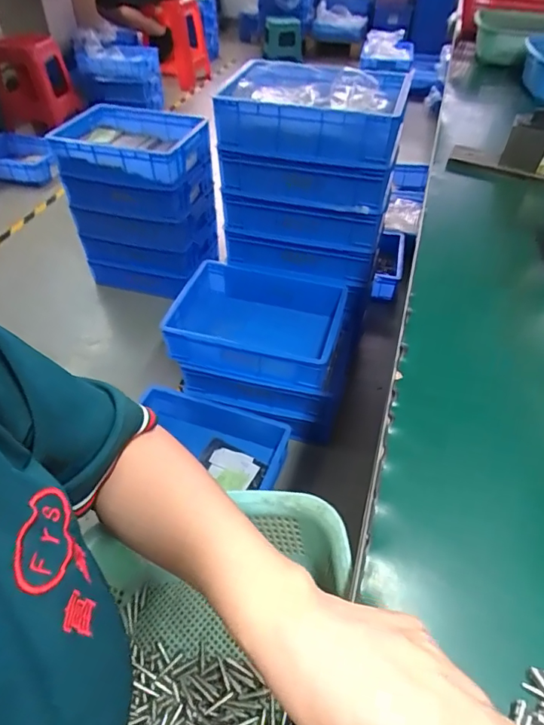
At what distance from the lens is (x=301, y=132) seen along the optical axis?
1.009 meters

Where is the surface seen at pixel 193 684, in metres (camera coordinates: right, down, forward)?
(-0.060, 0.245, 0.350)

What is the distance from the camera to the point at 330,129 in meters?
0.978

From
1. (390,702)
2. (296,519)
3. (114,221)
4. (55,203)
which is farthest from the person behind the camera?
(55,203)

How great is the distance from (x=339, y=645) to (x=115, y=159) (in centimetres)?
142.4

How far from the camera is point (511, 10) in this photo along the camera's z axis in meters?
1.134

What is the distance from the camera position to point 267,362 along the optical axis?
3.623ft

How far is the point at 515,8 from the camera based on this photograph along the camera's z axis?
1.112 meters

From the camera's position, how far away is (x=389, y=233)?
1802mm

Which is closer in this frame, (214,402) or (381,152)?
(381,152)

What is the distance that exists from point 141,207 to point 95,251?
0.278 metres

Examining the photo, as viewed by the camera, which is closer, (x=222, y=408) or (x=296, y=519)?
(x=296, y=519)

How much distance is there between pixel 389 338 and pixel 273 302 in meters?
0.416

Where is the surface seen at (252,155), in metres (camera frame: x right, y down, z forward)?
(-0.045, -0.468, 1.090)

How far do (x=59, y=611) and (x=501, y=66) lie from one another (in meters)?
1.239

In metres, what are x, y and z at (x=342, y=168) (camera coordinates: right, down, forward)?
(0.154, -0.422, 1.043)

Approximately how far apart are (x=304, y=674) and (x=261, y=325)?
1.160 metres

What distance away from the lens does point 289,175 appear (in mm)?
1095

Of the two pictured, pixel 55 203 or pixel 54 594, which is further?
pixel 55 203

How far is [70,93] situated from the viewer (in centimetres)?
241.0

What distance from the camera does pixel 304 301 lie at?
1.288m

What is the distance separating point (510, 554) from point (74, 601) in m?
0.732

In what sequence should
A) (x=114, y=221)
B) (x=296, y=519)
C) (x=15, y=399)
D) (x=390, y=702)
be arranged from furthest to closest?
(x=114, y=221), (x=296, y=519), (x=15, y=399), (x=390, y=702)
